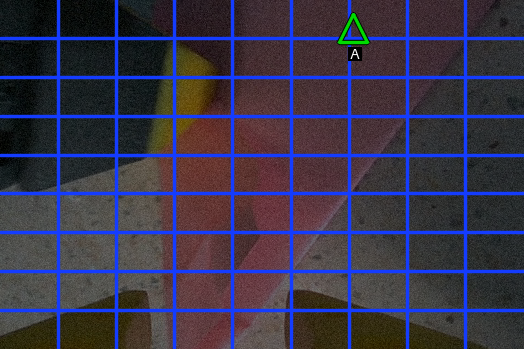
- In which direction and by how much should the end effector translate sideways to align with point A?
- 4.2 centimeters right
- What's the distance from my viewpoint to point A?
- 13.1 centimeters
